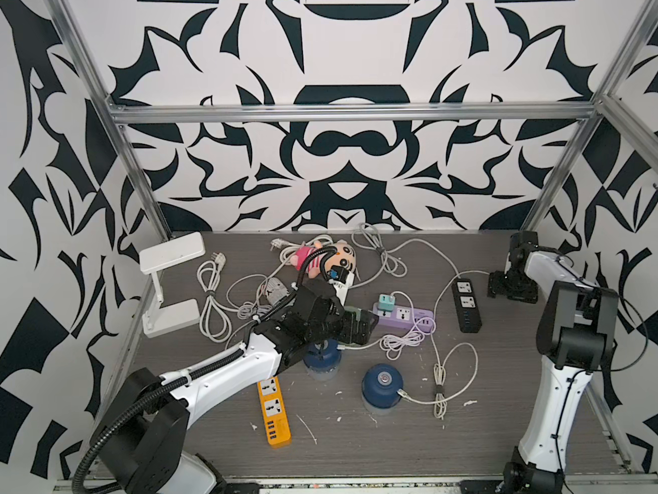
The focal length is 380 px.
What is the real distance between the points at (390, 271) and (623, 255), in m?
0.553
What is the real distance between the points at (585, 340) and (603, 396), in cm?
47.6
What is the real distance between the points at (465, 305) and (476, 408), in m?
0.268
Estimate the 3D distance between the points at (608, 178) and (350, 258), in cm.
65.5
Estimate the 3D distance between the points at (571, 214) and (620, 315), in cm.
31.0
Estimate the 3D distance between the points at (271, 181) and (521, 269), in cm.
70.3
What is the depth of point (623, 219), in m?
0.869
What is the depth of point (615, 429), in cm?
89.4
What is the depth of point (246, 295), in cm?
106.1
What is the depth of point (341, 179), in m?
1.107
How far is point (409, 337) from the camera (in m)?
0.965
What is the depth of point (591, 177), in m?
0.967
